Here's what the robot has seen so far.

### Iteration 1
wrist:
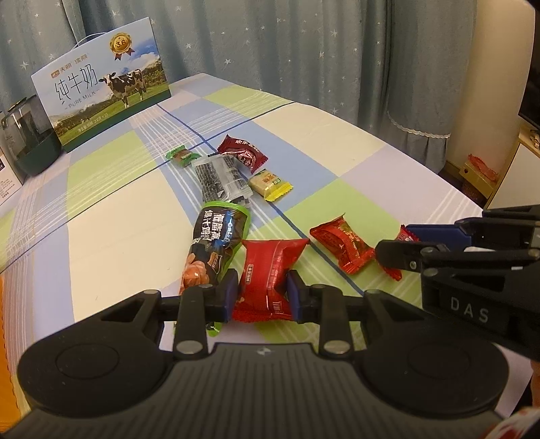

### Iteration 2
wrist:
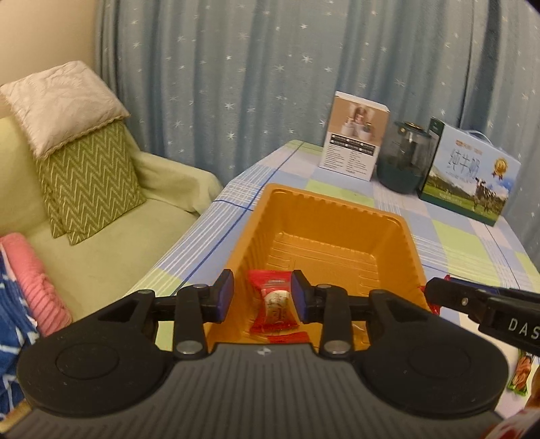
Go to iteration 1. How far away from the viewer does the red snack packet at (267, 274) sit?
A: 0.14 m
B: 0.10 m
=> A
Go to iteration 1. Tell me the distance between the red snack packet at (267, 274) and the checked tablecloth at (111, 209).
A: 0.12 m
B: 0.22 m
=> B
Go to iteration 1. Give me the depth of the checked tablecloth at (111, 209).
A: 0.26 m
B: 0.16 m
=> A
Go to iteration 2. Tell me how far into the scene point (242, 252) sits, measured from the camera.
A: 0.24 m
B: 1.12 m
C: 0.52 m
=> A
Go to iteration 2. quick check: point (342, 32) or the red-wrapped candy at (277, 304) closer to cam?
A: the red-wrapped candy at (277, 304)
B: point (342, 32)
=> A
